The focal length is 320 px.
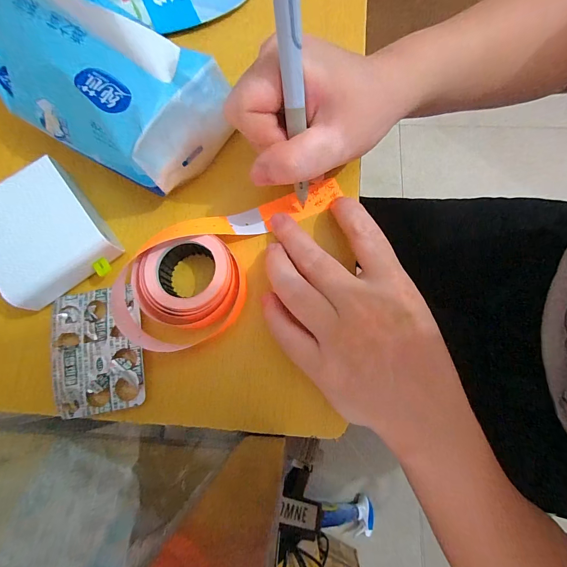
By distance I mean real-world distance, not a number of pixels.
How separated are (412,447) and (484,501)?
0.069m

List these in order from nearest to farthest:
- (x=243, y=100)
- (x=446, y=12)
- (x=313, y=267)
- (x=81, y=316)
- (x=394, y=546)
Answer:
(x=243, y=100) < (x=313, y=267) < (x=81, y=316) < (x=394, y=546) < (x=446, y=12)

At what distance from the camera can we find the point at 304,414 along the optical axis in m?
0.197

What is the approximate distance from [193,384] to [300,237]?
11.6cm

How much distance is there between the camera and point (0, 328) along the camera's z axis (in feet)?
0.717

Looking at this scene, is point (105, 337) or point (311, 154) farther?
point (105, 337)

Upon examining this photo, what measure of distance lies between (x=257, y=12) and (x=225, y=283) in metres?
0.236

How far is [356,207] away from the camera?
204mm

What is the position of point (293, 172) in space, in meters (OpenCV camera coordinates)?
(0.006, -0.062, 0.178)

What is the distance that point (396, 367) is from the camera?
6.97 inches

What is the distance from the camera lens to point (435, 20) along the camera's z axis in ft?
3.073

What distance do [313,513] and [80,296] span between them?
10.65 inches

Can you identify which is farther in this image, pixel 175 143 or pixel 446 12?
pixel 446 12

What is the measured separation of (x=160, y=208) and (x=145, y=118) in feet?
0.229

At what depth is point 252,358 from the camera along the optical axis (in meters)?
0.210

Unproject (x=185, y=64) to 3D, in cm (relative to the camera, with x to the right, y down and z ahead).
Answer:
(-5.5, -12.5, 18.6)

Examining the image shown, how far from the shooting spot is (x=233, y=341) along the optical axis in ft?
0.703

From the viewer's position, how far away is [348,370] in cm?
17.4

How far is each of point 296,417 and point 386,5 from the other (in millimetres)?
1156

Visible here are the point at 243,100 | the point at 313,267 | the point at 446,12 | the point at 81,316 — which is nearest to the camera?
the point at 243,100

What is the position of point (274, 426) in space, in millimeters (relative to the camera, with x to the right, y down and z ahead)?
(-5, 88, 196)

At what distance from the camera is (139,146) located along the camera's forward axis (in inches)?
6.95

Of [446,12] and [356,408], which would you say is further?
[446,12]
